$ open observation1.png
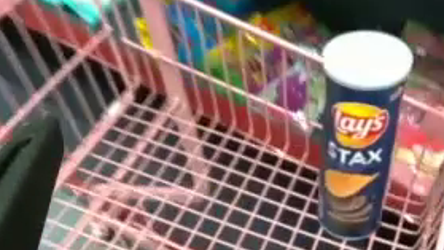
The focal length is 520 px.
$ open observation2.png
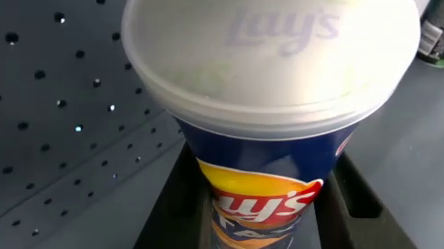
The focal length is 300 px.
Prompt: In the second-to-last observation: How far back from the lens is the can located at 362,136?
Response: 41.8 cm

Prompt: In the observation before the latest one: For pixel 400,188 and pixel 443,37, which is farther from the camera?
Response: pixel 443,37

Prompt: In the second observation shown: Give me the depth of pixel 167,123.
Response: 29.0 cm

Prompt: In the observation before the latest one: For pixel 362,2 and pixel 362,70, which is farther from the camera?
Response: pixel 362,2

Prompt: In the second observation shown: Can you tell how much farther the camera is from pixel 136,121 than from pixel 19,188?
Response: 4.3 cm

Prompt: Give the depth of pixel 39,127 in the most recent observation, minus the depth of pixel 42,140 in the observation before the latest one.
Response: 9.5 cm

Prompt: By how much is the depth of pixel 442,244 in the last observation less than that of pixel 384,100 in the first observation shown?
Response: 18.2 cm

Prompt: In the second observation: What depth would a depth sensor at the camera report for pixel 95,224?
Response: 25.8 cm

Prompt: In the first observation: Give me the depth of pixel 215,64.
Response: 80.2 cm

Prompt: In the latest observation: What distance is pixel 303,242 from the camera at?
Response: 22.5 cm

